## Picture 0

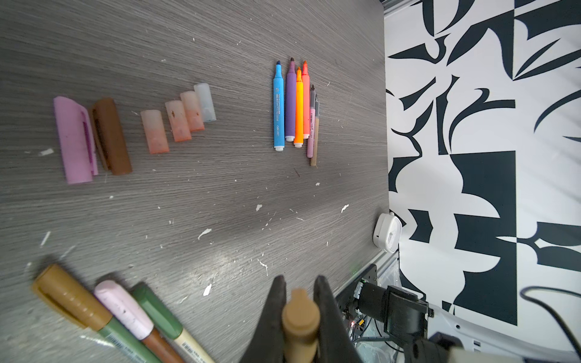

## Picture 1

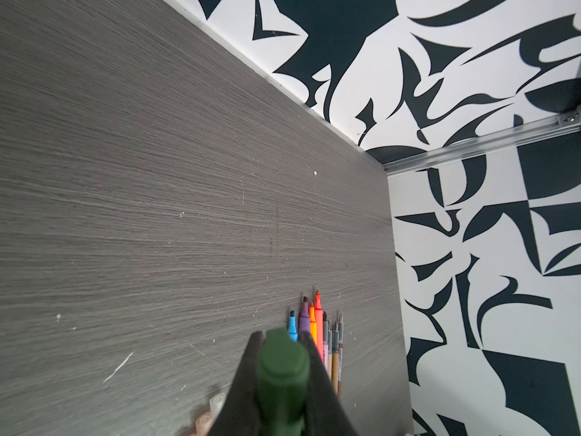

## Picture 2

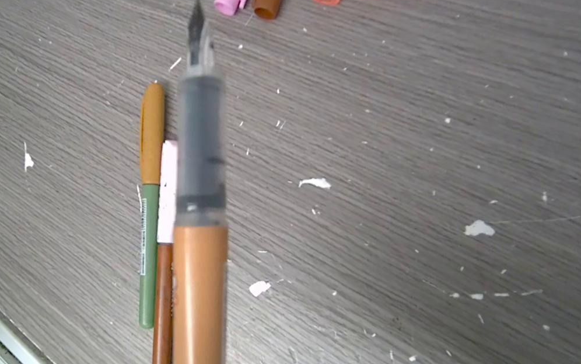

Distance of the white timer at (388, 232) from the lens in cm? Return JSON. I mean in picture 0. {"answer_cm": 53.7}
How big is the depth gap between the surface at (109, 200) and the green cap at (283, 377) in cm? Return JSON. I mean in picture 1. {"answer_cm": 12.6}
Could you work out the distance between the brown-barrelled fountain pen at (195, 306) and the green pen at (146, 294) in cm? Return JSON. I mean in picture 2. {"answer_cm": 16.0}
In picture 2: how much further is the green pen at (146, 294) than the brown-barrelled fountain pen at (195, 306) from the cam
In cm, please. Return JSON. {"answer_cm": 14.1}
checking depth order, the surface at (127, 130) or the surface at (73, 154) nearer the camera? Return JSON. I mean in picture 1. {"answer": "surface at (73, 154)"}
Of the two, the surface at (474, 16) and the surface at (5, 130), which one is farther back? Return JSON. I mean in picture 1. {"answer": "surface at (474, 16)"}
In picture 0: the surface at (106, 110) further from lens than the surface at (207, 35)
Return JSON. {"answer": false}
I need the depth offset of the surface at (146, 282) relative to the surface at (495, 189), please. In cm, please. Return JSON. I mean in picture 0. {"answer_cm": -35.2}
